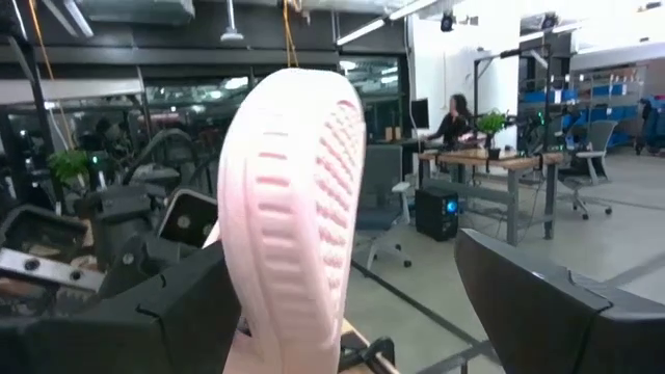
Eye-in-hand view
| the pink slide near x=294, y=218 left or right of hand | Left |
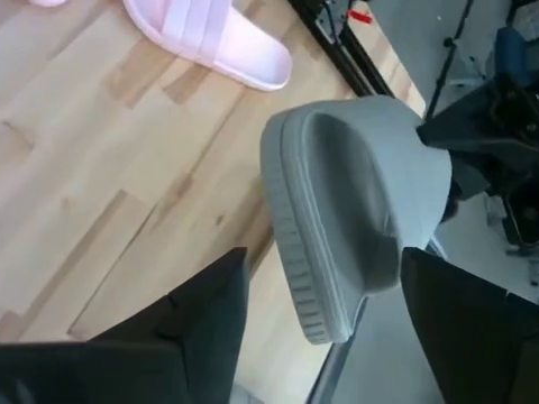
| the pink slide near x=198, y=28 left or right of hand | Left |
